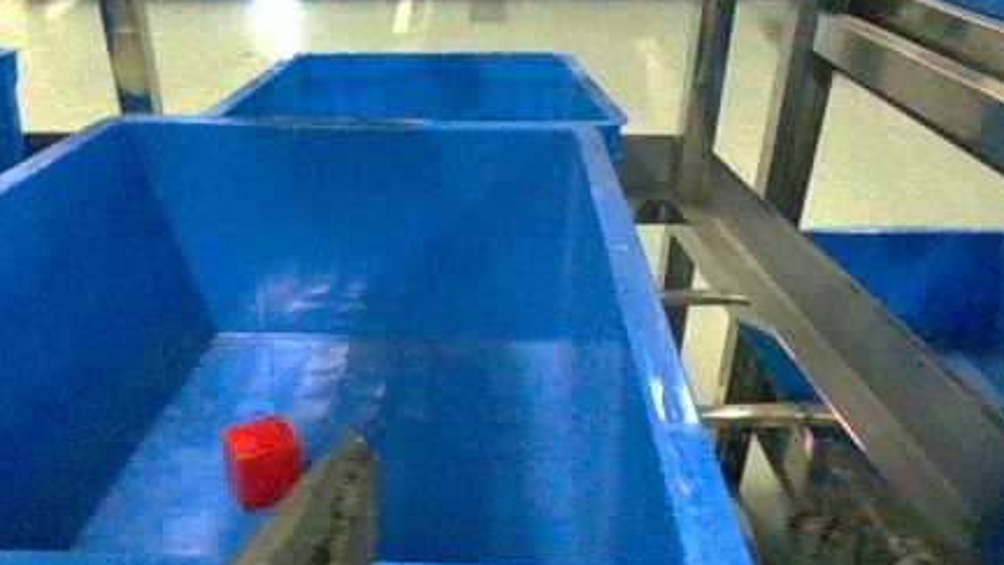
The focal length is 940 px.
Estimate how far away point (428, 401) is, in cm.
63.9
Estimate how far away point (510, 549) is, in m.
0.504
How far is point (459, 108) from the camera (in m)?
1.085
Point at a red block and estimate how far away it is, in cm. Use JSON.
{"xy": [263, 463], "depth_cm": 51.9}
